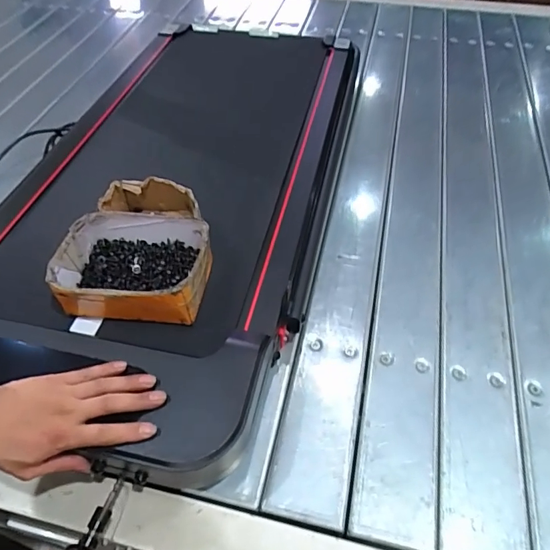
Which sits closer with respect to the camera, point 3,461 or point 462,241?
point 3,461

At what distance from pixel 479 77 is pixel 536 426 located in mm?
901

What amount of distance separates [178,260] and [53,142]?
1.733 feet

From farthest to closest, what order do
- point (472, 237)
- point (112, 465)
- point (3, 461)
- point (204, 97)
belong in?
point (204, 97) → point (472, 237) → point (112, 465) → point (3, 461)

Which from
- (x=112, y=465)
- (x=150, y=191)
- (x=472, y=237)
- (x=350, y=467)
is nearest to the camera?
(x=112, y=465)

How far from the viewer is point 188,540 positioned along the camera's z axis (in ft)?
1.618

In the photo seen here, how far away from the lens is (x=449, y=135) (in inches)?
39.36

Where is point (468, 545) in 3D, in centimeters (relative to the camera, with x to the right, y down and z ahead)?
(21.1, 29.5, 49.1)

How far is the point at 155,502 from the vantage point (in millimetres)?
522

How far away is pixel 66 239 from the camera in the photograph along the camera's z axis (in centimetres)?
59.1

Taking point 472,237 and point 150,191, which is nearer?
point 150,191

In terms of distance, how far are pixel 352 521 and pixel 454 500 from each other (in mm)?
122

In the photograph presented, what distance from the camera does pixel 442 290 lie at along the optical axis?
0.705 m

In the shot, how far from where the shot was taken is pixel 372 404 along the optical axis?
590 mm

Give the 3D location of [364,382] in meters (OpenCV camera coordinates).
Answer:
(0.121, 0.146, 0.611)

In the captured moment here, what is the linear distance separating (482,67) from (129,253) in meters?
1.019

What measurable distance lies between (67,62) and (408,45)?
98.4 centimetres

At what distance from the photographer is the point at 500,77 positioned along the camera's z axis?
113.1 centimetres

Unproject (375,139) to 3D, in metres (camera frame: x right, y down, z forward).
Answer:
(0.221, -0.298, 0.991)

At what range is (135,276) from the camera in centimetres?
62.0

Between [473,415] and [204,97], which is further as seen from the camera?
[204,97]

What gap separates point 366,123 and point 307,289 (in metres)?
0.575

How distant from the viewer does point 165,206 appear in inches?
27.20
